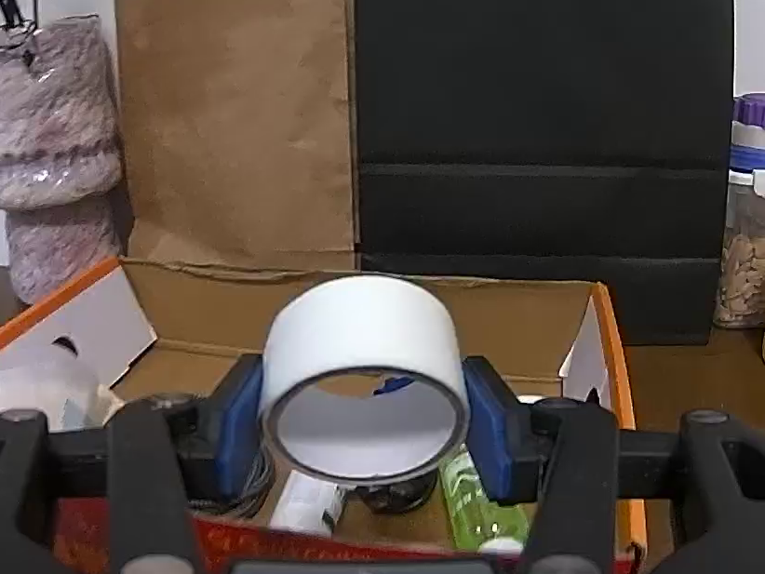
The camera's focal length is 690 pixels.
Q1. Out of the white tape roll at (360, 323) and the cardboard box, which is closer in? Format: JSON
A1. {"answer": "white tape roll"}

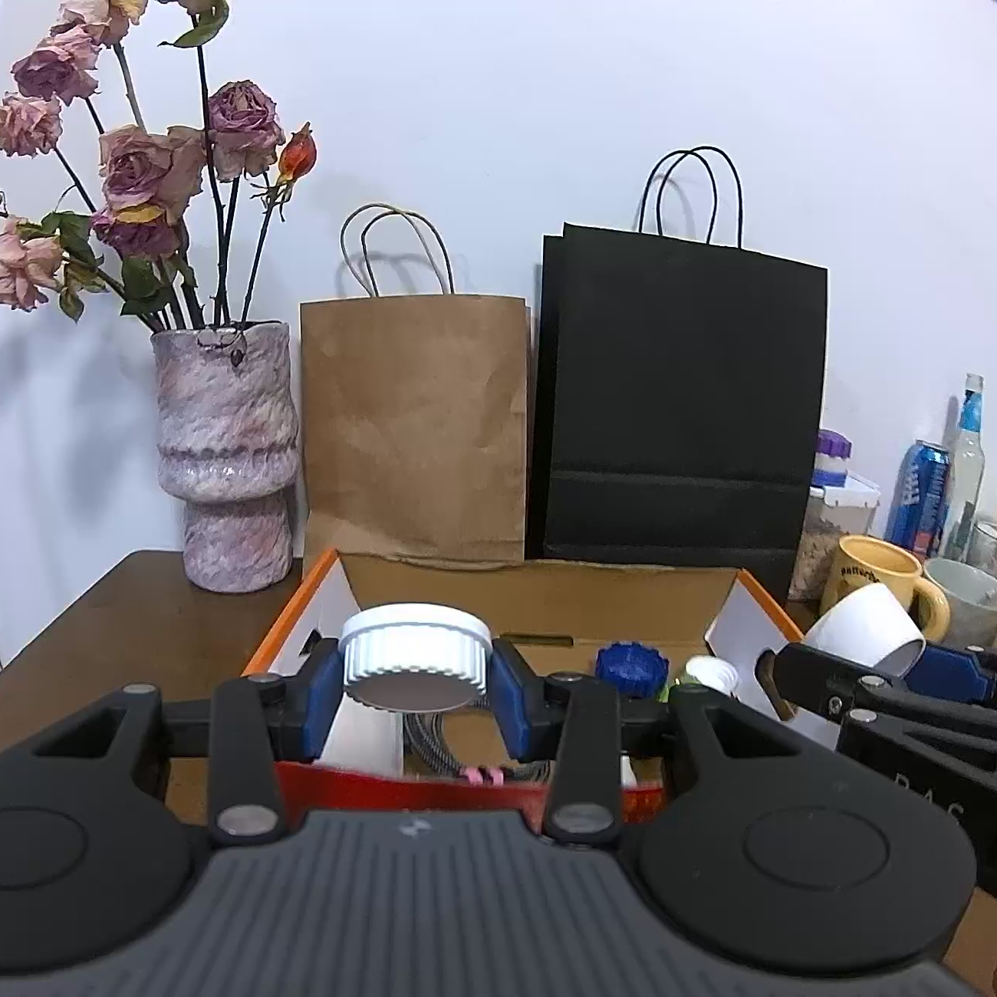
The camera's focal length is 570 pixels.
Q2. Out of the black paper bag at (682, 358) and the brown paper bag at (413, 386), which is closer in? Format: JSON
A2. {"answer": "black paper bag"}

